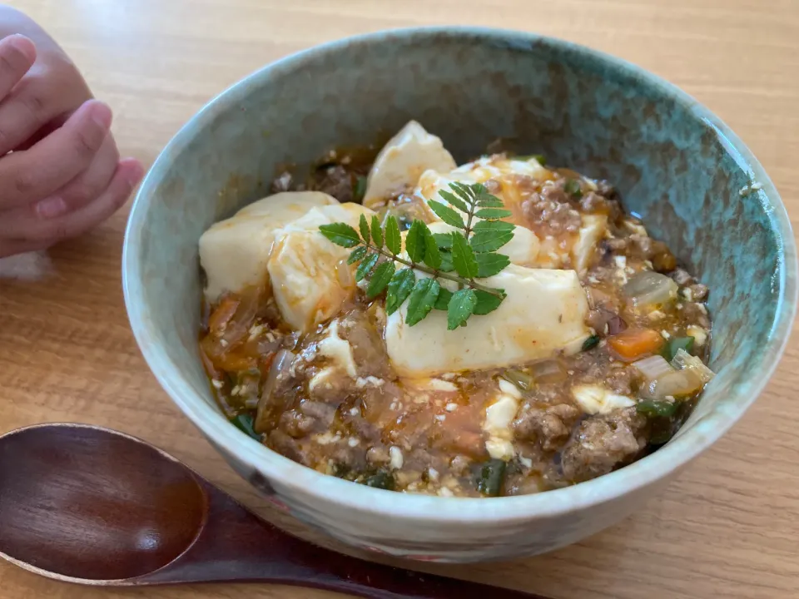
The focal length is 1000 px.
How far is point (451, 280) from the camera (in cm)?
20.8
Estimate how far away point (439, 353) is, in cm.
21.1
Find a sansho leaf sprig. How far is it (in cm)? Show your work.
Position in the image: (434, 256)
Edge pixels: (349, 263), (512, 238)
Size in pixels = sqrt((512 - 349)^2 + (263 - 238)^2) = 165 px
Real size ≈ 3.5 cm
Distance = focal length * real size / size in pixels = 1000 * 3.5 / 165 = 21.2 cm
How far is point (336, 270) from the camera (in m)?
0.229
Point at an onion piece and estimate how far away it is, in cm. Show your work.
Position in the image: (271, 387)
Edge pixels: (257, 430), (285, 349)
Size in pixels = sqrt((285 - 257)^2 + (430 - 349)^2) = 86 px
Real size ≈ 1.9 cm
Distance = focal length * real size / size in pixels = 1000 * 1.9 / 86 = 22.1 cm
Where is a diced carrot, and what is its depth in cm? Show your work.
Position in the image: (635, 343)
Edge pixels: (608, 344), (662, 340)
Size in pixels = sqrt((662 - 608)^2 + (344 - 340)^2) = 54 px
Real size ≈ 1.2 cm
Distance = focal length * real size / size in pixels = 1000 * 1.2 / 54 = 22.2 cm
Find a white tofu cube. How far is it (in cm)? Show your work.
Position in the image: (497, 331)
Edge pixels: (389, 356), (587, 301)
Size in pixels = sqrt((587 - 389)^2 + (356 - 301)^2) = 205 px
Real size ≈ 4.3 cm
Distance = focal length * real size / size in pixels = 1000 * 4.3 / 205 = 21.0 cm
